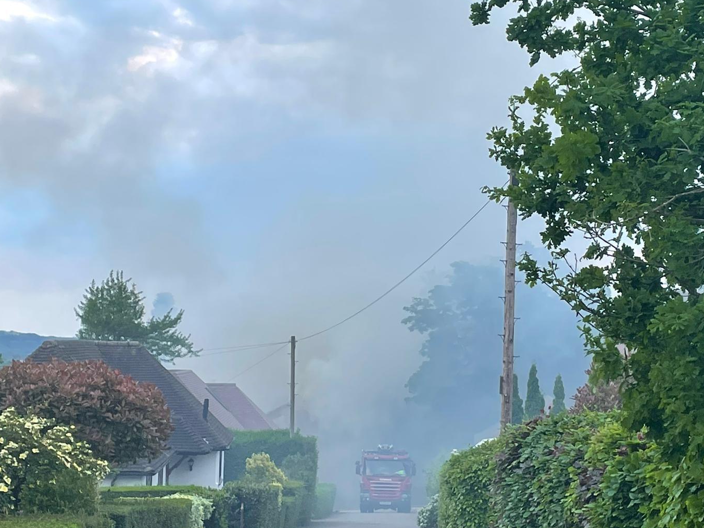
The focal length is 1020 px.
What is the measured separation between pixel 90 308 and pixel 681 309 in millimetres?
55101

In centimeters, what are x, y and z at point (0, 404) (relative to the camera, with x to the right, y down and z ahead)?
(-762, 304, 2217)

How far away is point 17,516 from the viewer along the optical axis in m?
14.5

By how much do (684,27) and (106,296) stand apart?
2122 inches

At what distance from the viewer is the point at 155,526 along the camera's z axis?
19.1 m

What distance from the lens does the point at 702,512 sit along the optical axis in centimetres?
621

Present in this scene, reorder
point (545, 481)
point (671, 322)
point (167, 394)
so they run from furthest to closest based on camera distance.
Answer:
1. point (167, 394)
2. point (545, 481)
3. point (671, 322)

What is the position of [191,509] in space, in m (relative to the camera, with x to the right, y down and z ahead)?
(-3.75, 5.76, 23.92)

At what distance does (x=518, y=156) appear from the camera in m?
7.79

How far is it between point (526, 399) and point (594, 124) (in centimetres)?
4661

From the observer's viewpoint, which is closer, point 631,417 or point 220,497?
point 631,417

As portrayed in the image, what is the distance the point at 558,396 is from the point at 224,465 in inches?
734

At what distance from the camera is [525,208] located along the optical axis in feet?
24.3

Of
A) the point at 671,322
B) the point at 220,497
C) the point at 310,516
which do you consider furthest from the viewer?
the point at 310,516

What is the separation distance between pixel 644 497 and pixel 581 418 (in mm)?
4484

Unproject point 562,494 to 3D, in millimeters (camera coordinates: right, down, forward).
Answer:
(2183, 2399, 10553)

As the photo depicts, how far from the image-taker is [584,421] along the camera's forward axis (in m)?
11.8

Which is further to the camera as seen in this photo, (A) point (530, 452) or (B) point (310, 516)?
(B) point (310, 516)

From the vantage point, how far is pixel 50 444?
15.5m

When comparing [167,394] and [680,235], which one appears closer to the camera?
[680,235]

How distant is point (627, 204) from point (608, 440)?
318cm

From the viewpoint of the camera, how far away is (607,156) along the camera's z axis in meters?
6.88

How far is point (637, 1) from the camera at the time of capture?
7.25 m
